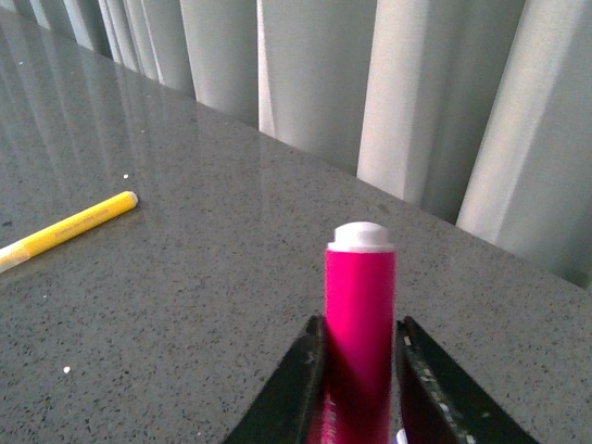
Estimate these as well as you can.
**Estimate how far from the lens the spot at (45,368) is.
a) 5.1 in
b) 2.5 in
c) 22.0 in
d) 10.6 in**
d

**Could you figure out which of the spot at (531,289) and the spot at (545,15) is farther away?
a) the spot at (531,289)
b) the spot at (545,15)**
a

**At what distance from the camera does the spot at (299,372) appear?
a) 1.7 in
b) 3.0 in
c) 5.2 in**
b

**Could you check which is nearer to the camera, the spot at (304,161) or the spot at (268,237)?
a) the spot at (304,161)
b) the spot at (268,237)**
b

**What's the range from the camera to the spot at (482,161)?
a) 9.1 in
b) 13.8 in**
b

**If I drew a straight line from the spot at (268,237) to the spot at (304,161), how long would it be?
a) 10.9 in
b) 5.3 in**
b

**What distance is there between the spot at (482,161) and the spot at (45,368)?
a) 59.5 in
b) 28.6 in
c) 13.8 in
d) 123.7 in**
c

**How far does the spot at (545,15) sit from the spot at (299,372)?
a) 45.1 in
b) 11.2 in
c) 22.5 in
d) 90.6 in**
b

